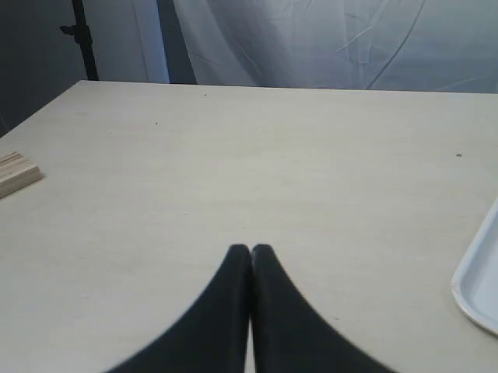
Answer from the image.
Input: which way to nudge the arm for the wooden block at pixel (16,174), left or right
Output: left
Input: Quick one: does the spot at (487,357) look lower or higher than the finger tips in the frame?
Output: lower
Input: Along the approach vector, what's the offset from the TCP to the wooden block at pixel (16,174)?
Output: 0.296 m
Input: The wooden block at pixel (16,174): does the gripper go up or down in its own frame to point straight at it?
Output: down
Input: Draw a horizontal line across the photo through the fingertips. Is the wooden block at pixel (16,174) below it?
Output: no
